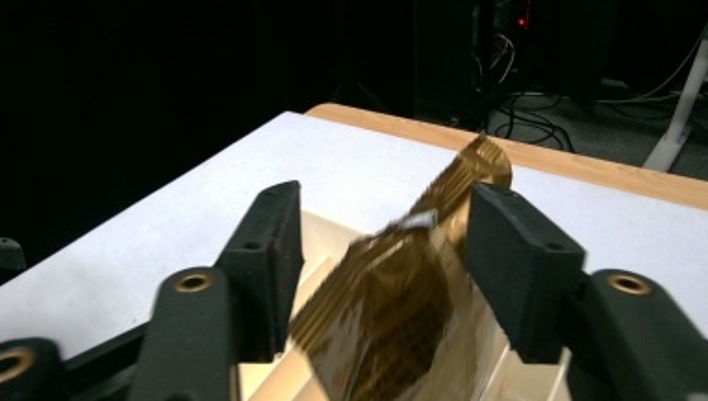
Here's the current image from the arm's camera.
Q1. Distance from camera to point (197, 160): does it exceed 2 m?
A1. No

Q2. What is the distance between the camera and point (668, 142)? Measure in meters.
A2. Roughly 1.431 m

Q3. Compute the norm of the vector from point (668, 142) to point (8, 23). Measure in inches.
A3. Roughly 76.3 in

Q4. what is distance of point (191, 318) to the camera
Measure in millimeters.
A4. Roughly 60 mm

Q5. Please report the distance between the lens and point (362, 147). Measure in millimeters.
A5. Roughly 505 mm

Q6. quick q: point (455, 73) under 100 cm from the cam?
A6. No

